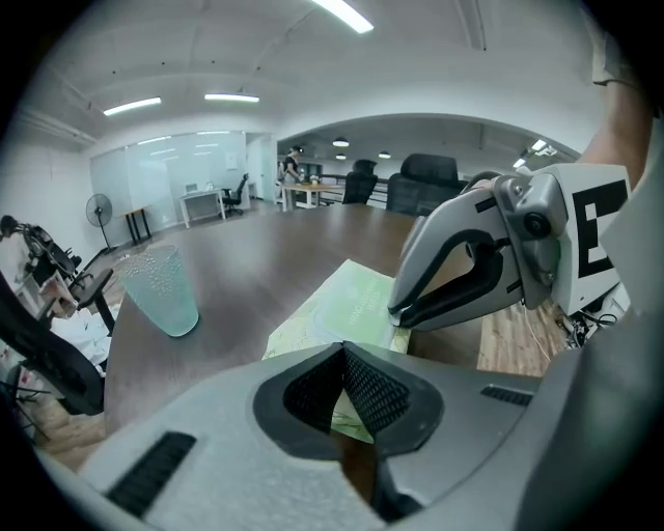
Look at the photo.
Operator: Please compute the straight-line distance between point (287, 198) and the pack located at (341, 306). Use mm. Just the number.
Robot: 3670
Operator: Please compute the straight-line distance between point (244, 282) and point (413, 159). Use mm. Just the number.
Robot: 1105
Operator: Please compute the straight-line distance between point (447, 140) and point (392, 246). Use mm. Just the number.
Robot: 4425
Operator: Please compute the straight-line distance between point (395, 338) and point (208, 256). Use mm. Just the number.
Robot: 410
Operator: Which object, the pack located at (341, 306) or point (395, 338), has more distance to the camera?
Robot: pack located at (341, 306)
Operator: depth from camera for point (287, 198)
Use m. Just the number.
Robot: 3.282
